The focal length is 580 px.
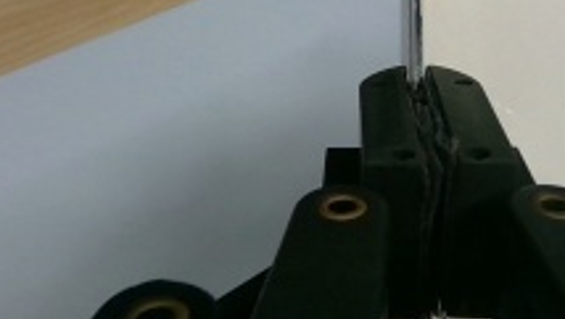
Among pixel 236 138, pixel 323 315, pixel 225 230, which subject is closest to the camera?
pixel 323 315

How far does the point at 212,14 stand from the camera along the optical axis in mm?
369

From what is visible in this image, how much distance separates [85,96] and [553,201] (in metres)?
0.299

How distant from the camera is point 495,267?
7.8cm

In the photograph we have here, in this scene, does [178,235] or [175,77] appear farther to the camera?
[175,77]

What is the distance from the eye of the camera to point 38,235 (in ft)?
0.946

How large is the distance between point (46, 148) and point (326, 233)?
27.3 centimetres

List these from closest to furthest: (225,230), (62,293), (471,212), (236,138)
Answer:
(471,212), (62,293), (225,230), (236,138)

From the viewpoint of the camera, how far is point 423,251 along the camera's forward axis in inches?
3.22

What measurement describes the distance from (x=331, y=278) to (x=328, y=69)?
0.302 m

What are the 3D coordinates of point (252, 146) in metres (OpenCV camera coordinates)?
(-0.016, -0.008, 0.323)

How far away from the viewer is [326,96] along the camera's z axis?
0.345 meters

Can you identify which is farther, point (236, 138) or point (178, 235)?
point (236, 138)

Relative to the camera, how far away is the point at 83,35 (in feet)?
1.230

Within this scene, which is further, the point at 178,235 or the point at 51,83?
the point at 51,83

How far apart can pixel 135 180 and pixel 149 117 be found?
0.039 metres

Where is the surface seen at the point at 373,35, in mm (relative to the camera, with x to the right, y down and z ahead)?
(61, -83, 374)

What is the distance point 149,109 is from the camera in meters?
0.329

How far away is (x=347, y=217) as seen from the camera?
72 mm

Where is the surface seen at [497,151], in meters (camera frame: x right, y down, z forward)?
(0.031, -0.001, 0.079)

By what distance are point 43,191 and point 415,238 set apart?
10.09 inches

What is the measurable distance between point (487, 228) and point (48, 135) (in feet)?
0.921

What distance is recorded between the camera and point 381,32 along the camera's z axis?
37.6cm
